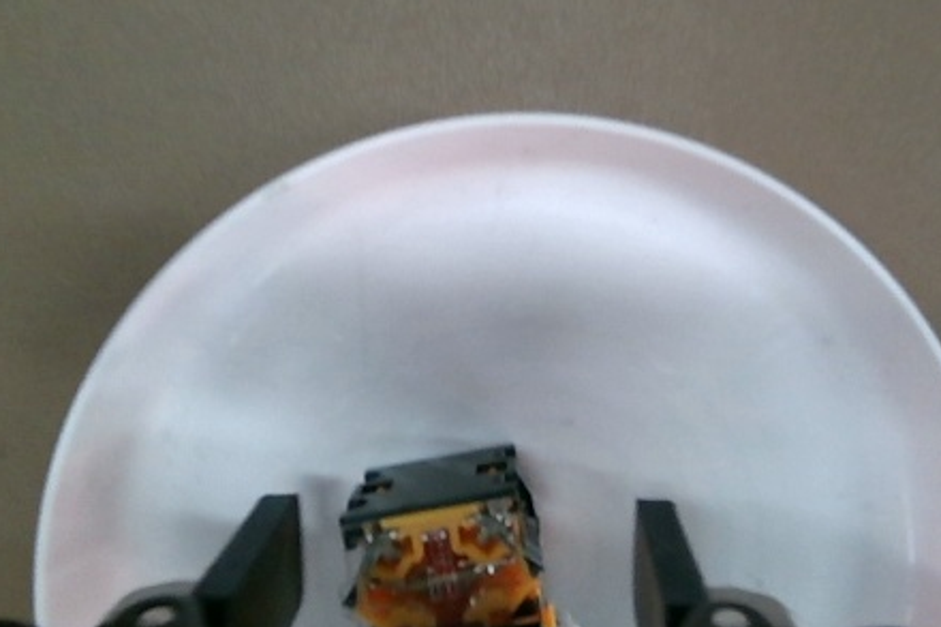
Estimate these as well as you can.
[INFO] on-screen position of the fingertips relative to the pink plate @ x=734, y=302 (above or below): below
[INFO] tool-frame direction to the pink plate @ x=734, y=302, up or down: up
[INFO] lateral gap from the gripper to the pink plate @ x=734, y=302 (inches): right: 2.1
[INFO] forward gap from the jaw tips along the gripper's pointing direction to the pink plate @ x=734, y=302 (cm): 0.8
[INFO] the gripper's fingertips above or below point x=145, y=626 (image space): above
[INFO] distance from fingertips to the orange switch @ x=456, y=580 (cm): 1.6
